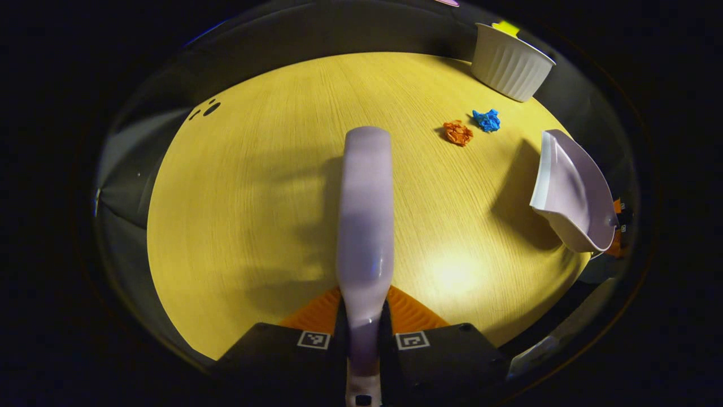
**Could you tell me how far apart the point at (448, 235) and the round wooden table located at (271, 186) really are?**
Around 19.0 cm

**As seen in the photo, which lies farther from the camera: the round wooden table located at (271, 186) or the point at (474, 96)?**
The point at (474, 96)

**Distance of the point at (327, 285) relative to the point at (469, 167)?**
Around 21.0 cm

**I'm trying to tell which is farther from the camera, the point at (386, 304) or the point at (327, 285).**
The point at (327, 285)

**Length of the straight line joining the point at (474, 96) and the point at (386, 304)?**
Around 37.5 cm

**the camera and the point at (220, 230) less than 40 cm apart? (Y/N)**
Y

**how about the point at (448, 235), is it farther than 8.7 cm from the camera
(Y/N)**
Y

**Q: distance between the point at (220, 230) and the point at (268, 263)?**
Around 8.1 cm

